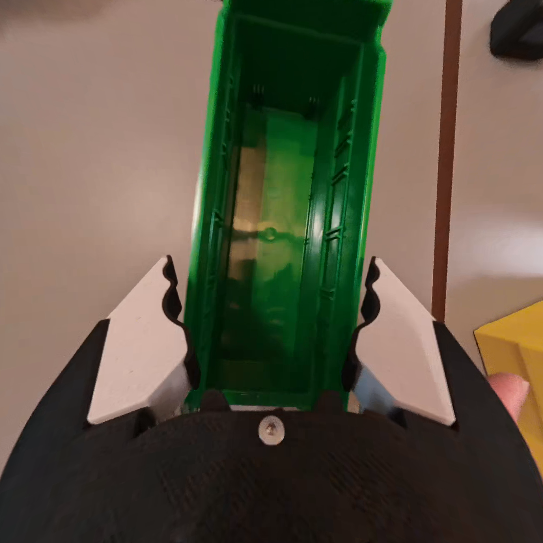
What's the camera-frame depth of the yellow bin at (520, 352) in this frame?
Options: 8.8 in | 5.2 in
8.8 in
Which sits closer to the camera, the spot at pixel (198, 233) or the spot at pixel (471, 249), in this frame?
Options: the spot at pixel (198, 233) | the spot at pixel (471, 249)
the spot at pixel (198, 233)
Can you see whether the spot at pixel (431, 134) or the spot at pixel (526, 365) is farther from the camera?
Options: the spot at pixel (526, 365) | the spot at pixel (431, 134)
the spot at pixel (431, 134)
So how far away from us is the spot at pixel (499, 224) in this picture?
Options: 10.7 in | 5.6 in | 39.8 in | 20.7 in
10.7 in
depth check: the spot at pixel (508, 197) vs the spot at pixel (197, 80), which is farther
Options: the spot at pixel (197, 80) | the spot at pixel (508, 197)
the spot at pixel (508, 197)
